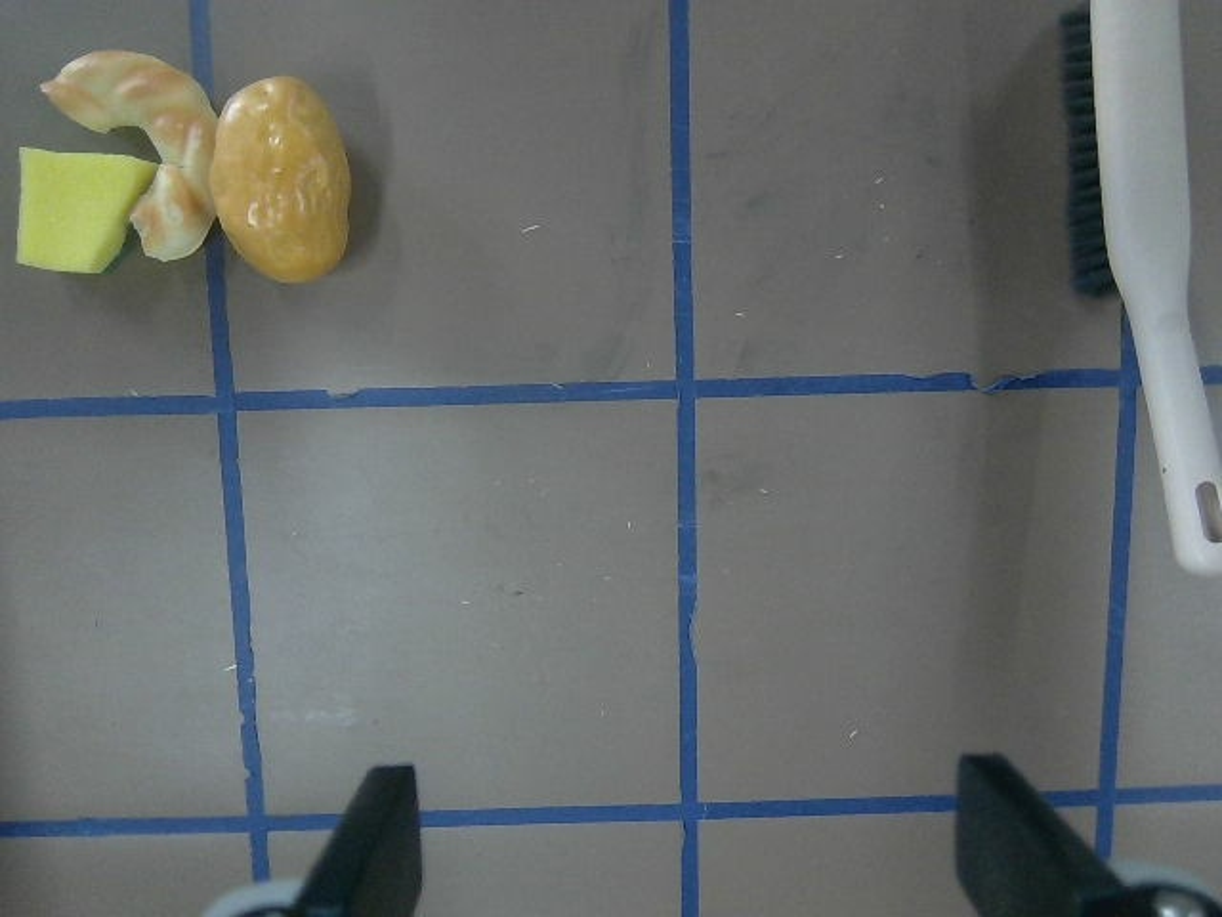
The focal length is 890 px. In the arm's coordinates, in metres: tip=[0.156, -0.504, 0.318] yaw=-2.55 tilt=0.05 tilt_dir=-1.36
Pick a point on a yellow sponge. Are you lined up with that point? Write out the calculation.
Yellow sponge: pixel (79, 195)
Going straight down, the gripper lands at: (632, 531)
Error right in the image ≈ -0.266 m
Error up in the image ≈ 0.176 m
Image right, in the arm's axes = (cos(yaw), sin(yaw)) = (cos(-2.55), sin(-2.55)) = (-0.830, -0.558)
Image up, in the arm's axes = (-sin(yaw), cos(yaw)) = (0.558, -0.830)
Move = error right · image right + error up · image up = -0.266 · (-0.830, -0.558) + 0.176 · (0.558, -0.830) = (0.319, 0.002) m
Goal = tip + move = (0.156, -0.504) + (0.319, 0.002) = (0.475, -0.502) m
Distance to move = √(0.319² + 0.002²) = 0.319 m
Lined up (within 0.02 m)? 0.319 ≥ 0.02, so no
